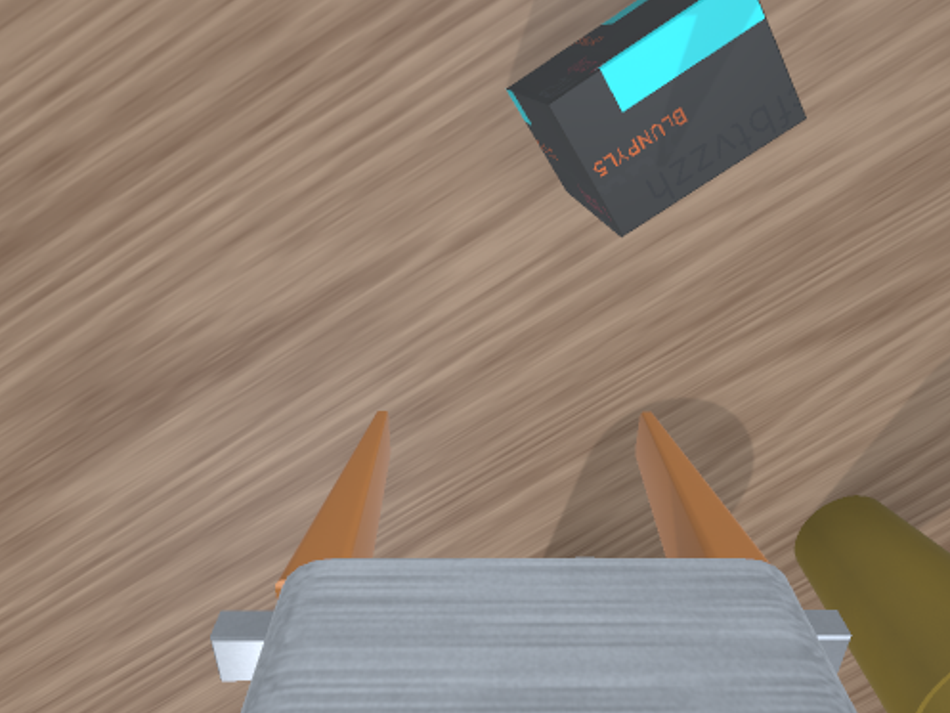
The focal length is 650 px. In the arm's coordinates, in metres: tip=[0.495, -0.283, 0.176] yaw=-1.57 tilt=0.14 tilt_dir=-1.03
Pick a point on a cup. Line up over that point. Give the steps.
Cup: pixel (937, 633)
Where the gripper would land: (461, 266)
Offset right in the image ≈ 0.204 m
Offset up in the image ≈ -0.148 m
Image right, in the arm's axes = (cos(yaw), sin(yaw)) = (cos(-1.57), sin(-1.57)) = (0.001, -1.000)
Image up, in the arm's axes = (-sin(yaw), cos(yaw)) = (1.000, 0.001)
Move = offset right × image right + offset up × image up = 0.204 × (0.001, -1.000) + (-0.148) × (1.000, 0.001) = (-0.148, -0.204) m
Target = tip + move = (0.495, -0.283) + (-0.148, -0.204) = (0.347, -0.487) m
Distance to move = √((-0.148)² + (-0.204)²) = 0.252 m
Lined up before the move (within 0.02 m)? 0.252 ≥ 0.02, so no
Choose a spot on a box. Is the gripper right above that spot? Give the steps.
Box: pixel (660, 98)
Where the gripper would land: (461, 266)
Offset right in the image ≈ 0.056 m
Offset up in the image ≈ 0.080 m
Image right, in the arm's axes = (cos(yaw), sin(yaw)) = (cos(-1.57), sin(-1.57)) = (0.001, -1.000)
Image up, in the arm's axes = (-sin(yaw), cos(yaw)) = (1.000, 0.001)
Move = offset right × image right + offset up × image up = 0.056 × (0.001, -1.000) + 0.080 × (1.000, 0.001) = (0.080, -0.056) m
Target = tip + move = (0.495, -0.283) + (0.080, -0.056) = (0.575, -0.339) m
Distance to move = √(0.080² + (-0.056)²) = 0.098 m
Lined up (within 0.02 m)? 0.098 ≥ 0.02, so no
